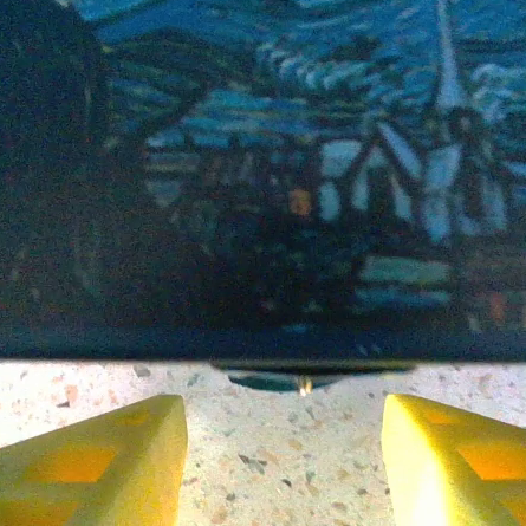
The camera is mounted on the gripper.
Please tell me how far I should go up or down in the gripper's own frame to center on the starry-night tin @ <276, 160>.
Up by 6.0 centimetres.
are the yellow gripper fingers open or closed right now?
open
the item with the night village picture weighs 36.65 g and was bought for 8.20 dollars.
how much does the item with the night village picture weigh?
it weighs 36.65 g.
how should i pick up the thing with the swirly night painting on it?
gently by its edges, don't scratch the picture
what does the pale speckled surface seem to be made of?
it looks like terrazzo or some kind of speckled stone.
